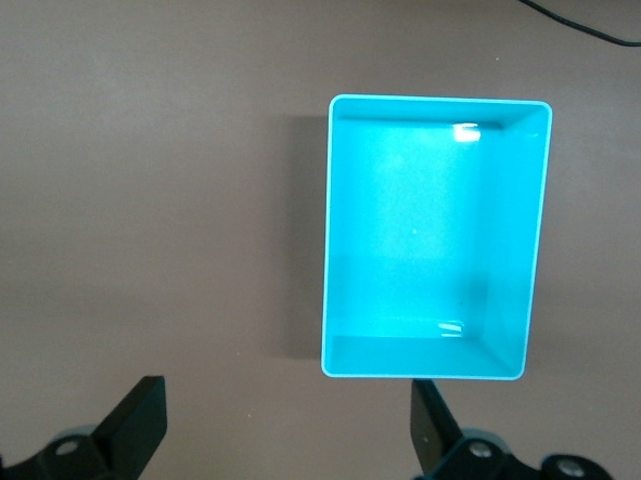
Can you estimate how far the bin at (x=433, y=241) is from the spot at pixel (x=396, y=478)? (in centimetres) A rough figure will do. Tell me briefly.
~36 cm

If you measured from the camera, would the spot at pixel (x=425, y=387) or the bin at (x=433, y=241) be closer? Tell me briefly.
The spot at pixel (x=425, y=387), by the look of it.

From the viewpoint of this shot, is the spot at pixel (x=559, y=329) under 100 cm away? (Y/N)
Y

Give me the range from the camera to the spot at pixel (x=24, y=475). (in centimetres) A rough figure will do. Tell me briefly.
10 cm from the camera.

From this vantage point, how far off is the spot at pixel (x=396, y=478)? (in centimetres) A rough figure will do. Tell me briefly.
I'd estimate 62 cm.

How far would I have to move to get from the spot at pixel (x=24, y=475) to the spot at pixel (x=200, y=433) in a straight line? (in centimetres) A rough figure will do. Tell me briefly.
roughly 56 cm

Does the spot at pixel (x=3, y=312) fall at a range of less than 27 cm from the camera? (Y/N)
N

